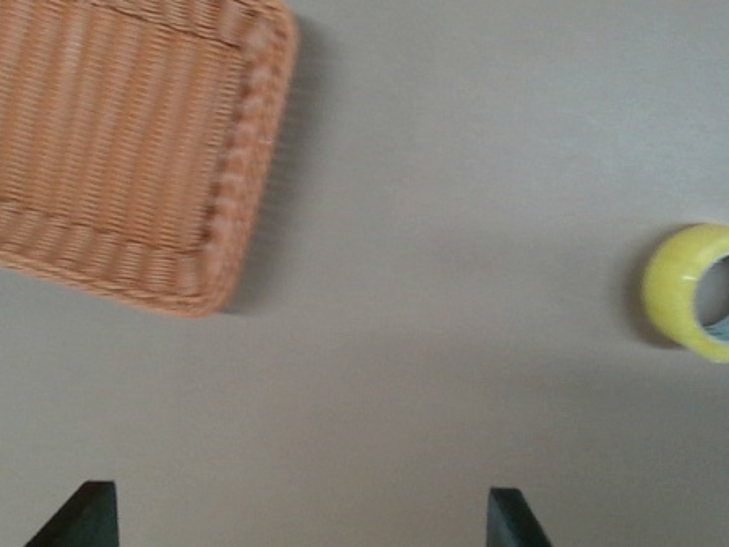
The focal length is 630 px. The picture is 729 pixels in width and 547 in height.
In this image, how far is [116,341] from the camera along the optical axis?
0.536m

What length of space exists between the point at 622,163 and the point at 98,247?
0.440m

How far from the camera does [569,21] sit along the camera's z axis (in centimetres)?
51.1

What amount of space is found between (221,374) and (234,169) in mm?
182

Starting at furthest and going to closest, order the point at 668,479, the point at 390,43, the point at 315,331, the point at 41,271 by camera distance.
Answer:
the point at 668,479
the point at 315,331
the point at 390,43
the point at 41,271

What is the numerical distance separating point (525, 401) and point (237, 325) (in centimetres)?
26.6

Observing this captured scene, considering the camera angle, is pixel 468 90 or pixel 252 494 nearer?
pixel 468 90

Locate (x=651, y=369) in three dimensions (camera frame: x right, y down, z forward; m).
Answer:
(0.259, 0.087, 0.573)

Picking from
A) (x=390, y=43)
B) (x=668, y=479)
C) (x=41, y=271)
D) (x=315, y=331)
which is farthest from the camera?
(x=668, y=479)

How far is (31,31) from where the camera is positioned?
0.481 m

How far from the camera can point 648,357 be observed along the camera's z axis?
571mm

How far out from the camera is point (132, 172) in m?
0.506

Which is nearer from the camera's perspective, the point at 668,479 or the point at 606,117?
the point at 606,117

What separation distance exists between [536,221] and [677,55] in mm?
174

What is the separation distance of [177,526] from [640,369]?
0.447m

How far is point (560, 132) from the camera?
527mm

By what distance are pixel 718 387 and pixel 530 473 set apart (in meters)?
0.188

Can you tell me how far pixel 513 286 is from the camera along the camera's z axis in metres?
0.550

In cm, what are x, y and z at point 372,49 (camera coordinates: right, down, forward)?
(0.6, -17.9, 50.4)

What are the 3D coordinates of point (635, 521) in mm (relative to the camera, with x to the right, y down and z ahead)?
(258, 237, 601)

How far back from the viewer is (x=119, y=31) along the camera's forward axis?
1.593 feet

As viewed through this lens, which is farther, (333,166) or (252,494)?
(252,494)

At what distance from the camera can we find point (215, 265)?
481mm
